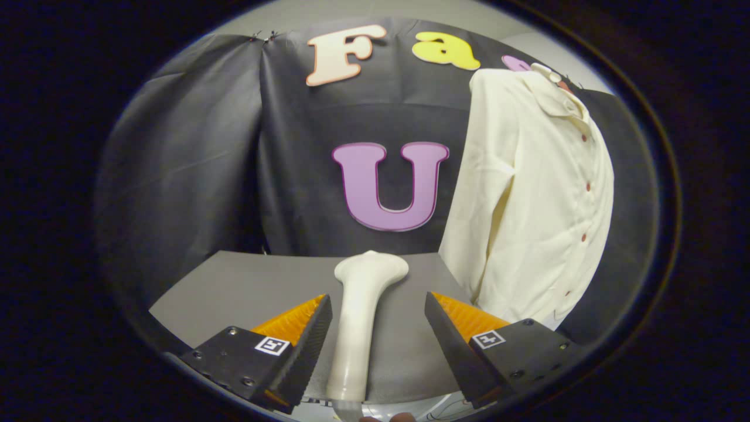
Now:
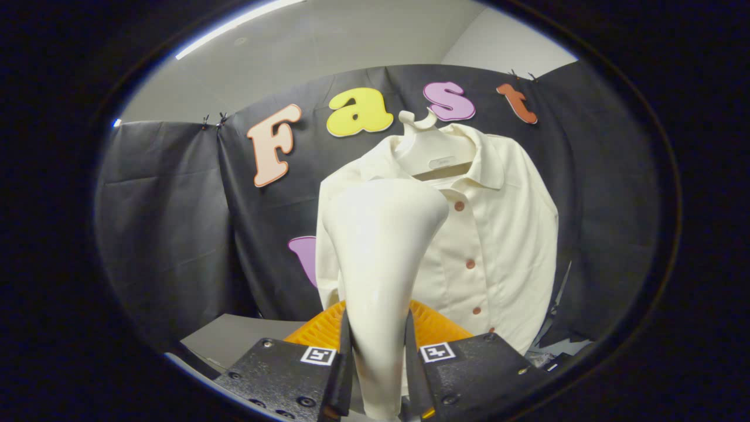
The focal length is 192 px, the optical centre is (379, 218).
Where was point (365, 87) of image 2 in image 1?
[453, 36]
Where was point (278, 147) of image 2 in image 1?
[350, 53]
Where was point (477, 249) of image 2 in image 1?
[592, 176]
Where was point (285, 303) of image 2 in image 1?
[303, 234]
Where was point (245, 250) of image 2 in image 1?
[267, 160]
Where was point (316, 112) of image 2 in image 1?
[398, 38]
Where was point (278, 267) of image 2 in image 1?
[308, 186]
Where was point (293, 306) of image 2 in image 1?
[311, 240]
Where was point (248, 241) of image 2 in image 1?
[275, 148]
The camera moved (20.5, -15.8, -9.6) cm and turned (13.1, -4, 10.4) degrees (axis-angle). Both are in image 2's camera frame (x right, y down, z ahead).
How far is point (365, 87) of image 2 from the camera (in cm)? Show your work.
Match in image 1: (453, 36)
Lens distortion: too large to triangulate
Depth ≈ 54.0 cm
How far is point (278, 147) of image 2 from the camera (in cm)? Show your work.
Match in image 1: (350, 53)
Lens distortion: too large to triangulate
Depth ≈ 55.9 cm
